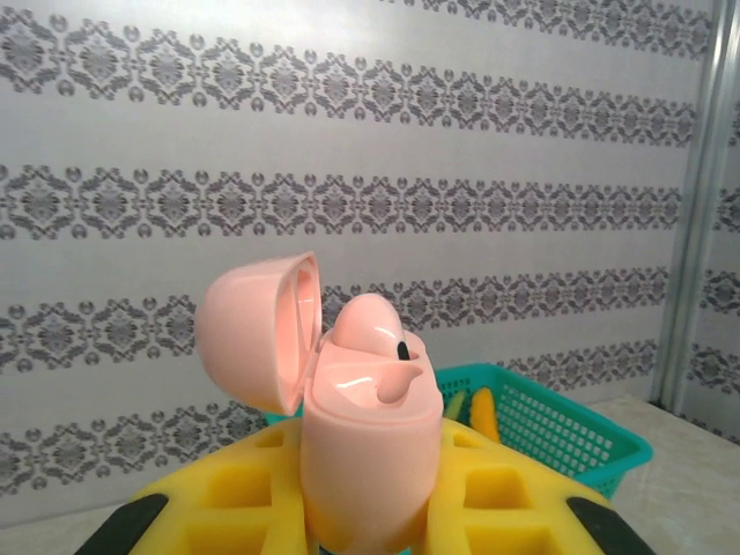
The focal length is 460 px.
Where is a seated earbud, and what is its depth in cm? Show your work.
Position in the image: (368, 323)
Edges: (338, 316), (402, 330)
Apparent size = √((402 - 338)² + (330 - 316)²) = 66 px
True size ≈ 1.2 cm
Distance from the camera = focal length · true size / apparent size = 460 · 1.2 / 66 = 8.4 cm
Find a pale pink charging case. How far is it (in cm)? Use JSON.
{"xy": [371, 430], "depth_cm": 5.7}
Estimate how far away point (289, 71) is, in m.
0.499
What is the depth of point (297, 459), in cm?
7.2
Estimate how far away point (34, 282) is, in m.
0.447
